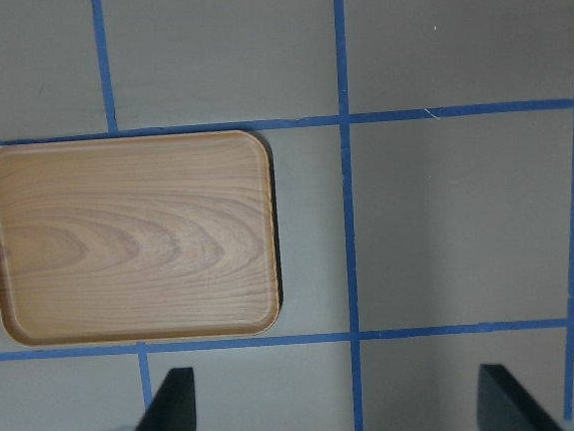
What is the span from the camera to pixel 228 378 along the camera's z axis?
53.7cm

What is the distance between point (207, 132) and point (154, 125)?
5.6 cm

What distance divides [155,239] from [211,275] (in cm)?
7.2

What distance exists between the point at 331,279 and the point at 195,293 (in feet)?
0.494

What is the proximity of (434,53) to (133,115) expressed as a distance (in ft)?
1.036

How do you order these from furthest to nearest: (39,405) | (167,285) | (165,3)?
(39,405)
(167,285)
(165,3)

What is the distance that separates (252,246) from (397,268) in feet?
0.524

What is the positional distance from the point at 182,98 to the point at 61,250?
21.3 cm

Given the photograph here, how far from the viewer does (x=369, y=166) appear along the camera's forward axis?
0.487 meters

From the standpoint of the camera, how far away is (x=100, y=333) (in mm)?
531

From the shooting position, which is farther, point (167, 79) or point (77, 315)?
point (77, 315)

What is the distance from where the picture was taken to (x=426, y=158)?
1.586ft

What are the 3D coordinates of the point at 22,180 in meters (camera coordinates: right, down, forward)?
(-0.283, -0.037, 0.502)

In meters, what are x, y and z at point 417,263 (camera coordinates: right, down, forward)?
(0.143, 0.052, 0.504)

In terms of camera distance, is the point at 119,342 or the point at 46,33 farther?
the point at 119,342

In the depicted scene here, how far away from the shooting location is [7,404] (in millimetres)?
552

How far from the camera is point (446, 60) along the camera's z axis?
0.464 meters

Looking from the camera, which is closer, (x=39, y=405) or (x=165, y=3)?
(x=165, y=3)

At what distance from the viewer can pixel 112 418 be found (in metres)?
0.551

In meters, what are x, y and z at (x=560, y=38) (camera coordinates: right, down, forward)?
(0.276, -0.179, 0.456)

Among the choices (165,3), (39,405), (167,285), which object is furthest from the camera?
(39,405)

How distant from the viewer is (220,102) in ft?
1.576

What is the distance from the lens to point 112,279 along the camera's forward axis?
0.518 m
